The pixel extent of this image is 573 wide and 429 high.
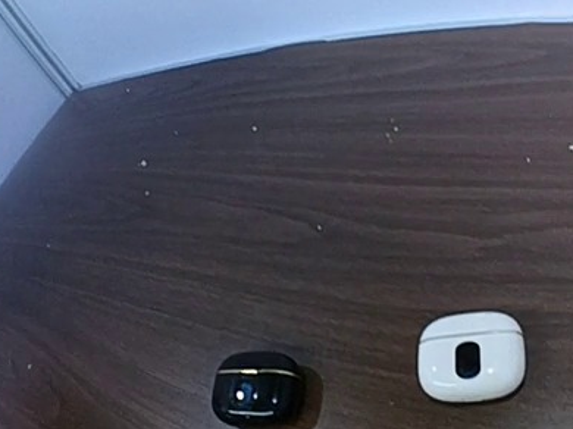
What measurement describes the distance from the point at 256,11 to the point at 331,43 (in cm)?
10.8

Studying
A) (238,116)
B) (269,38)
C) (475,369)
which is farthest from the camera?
(269,38)

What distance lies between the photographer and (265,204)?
15.26 inches

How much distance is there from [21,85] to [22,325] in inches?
20.04

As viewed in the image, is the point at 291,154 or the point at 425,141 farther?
the point at 291,154

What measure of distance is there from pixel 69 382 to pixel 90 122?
1.383 feet

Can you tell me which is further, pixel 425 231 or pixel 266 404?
pixel 425 231

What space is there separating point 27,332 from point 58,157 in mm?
298

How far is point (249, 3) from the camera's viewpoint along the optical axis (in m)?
0.54

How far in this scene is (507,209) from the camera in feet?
0.93

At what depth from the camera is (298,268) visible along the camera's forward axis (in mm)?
332

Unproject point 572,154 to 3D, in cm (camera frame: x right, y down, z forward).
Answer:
(18.5, -4.0, 28.5)

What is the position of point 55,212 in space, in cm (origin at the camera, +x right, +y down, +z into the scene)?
(-27.8, -0.3, 55.5)

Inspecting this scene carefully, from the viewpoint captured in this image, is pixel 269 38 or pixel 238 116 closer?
pixel 238 116

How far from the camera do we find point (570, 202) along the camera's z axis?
10.47 inches

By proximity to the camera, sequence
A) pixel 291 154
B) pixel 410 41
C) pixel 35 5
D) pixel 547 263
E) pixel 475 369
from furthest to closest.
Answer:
pixel 35 5 → pixel 410 41 → pixel 291 154 → pixel 547 263 → pixel 475 369

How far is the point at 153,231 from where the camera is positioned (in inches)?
17.10

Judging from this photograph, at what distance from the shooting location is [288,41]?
56.2 centimetres

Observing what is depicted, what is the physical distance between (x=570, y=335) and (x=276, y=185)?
9.72 inches

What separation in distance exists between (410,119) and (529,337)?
20.3 cm

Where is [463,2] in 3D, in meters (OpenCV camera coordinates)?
(0.164, -0.206, 0.428)

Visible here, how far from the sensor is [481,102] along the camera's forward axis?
1.156ft

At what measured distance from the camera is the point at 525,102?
33.2 centimetres
